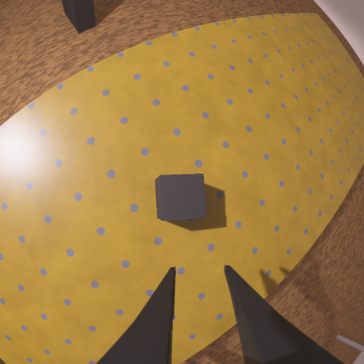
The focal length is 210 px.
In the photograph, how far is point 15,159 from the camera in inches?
9.67

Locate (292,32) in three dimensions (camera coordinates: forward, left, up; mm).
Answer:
(434, -329, 442)

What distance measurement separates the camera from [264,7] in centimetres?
175.5

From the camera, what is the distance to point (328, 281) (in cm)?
154.0

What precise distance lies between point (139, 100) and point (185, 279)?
0.287 metres

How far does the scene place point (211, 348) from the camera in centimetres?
120.0

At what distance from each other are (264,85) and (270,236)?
0.979ft

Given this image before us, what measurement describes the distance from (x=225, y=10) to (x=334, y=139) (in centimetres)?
202.8

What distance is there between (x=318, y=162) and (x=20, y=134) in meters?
0.573

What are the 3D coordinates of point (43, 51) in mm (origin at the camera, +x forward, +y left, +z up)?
(1114, 1074, 1007)

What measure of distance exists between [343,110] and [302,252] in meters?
0.427

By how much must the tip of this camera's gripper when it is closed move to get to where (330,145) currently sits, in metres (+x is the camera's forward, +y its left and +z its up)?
(0.290, -0.348, 0.139)

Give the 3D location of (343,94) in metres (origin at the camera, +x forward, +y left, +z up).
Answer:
(0.459, -0.501, 0.270)

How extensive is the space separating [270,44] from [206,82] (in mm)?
248

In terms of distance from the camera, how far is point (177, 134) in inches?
12.28

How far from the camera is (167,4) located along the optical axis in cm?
141.5

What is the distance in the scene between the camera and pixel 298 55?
421 millimetres

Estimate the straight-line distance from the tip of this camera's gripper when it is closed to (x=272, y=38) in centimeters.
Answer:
55.4

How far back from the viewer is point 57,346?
0.736ft

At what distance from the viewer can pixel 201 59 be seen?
339 millimetres
